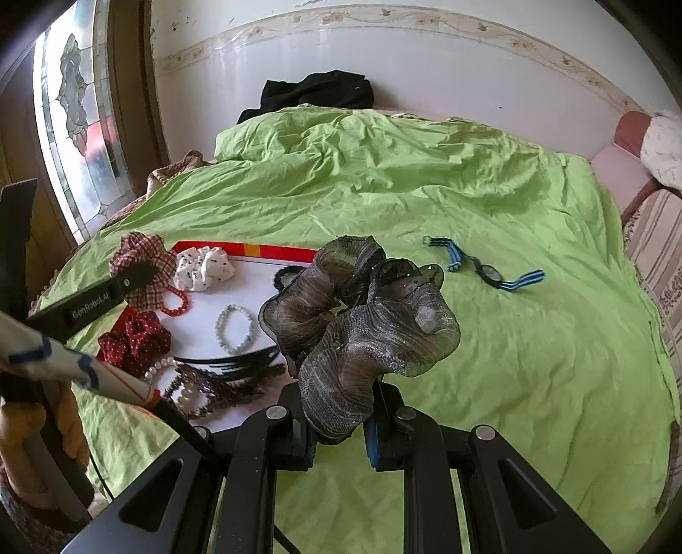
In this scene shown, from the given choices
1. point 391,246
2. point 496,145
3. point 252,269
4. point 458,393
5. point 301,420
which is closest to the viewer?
point 301,420

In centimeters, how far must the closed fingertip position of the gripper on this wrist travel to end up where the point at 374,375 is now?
5.3

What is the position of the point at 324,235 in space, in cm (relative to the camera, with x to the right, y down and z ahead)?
(-2.1, -9.7, 42.6)

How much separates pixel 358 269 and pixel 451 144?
0.519 metres

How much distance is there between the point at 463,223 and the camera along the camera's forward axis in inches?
18.28

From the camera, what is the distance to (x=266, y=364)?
0.227 metres

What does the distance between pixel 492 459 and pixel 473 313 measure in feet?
0.969

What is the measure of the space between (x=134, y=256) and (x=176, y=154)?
119.9 cm

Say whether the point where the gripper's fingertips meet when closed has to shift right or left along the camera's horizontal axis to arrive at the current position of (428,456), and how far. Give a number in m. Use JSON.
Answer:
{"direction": "right", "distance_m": 0.023}

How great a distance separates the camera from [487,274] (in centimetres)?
35.8

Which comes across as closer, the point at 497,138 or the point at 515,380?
the point at 515,380

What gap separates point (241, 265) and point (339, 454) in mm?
284

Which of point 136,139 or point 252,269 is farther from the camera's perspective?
point 136,139

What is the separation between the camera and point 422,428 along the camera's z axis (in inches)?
2.78

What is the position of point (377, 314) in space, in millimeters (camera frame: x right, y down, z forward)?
(14, 7, 87)

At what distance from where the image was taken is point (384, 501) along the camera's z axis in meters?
0.162

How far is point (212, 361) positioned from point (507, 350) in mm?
329

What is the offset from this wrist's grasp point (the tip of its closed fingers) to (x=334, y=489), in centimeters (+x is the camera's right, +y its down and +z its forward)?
(-0.3, 12.4, 4.2)

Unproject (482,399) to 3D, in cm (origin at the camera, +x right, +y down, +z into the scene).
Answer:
(15.4, 11.2, 23.0)

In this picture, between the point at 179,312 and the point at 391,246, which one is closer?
the point at 179,312

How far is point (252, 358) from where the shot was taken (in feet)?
0.727

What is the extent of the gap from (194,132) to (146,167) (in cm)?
27.2

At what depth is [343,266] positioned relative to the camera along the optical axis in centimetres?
12.2

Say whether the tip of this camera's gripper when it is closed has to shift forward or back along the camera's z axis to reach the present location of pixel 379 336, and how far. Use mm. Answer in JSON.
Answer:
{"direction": "back", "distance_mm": 48}

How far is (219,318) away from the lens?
0.960 feet

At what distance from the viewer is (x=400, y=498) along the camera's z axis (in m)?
0.163

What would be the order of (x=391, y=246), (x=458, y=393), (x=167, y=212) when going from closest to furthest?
(x=458, y=393), (x=391, y=246), (x=167, y=212)
